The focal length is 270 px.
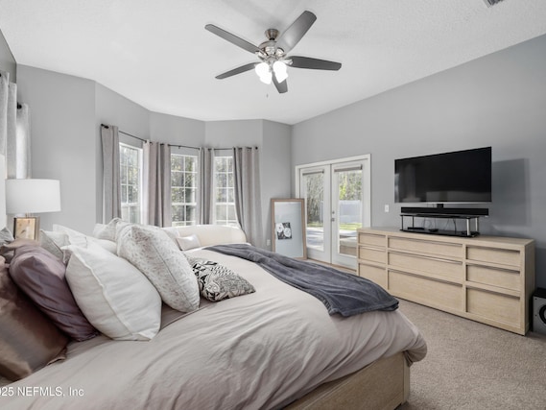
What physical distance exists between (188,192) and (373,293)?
4.40 meters

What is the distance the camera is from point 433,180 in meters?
3.05

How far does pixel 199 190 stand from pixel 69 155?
6.90 ft

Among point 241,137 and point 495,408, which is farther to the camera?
point 241,137

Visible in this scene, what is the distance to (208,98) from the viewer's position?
13.7 feet

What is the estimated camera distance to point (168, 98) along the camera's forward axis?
4.22 meters

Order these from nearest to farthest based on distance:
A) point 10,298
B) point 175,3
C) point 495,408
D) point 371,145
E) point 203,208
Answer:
point 10,298 → point 495,408 → point 175,3 → point 371,145 → point 203,208

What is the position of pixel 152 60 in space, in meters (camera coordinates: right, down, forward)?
(-1.36, -1.64, 3.10)

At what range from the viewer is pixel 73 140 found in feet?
11.6

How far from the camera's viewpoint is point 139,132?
15.1 feet

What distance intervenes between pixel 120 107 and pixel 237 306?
13.2 feet

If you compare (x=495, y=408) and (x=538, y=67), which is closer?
(x=495, y=408)

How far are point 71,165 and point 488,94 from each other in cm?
505

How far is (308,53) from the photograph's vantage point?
2892mm

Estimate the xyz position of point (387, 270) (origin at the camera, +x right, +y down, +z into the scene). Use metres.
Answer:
(1.46, 0.83, 3.33)

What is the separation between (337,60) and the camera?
9.93 feet

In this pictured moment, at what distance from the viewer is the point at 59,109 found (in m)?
3.44

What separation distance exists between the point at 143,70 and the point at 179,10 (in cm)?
135

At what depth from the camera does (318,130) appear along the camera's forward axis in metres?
5.01

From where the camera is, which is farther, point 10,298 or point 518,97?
point 518,97

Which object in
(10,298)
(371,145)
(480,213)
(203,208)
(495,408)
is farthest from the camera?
(203,208)

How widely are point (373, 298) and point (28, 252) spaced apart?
1.62 meters

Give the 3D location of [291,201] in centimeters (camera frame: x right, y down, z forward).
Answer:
(38, -8, 533)
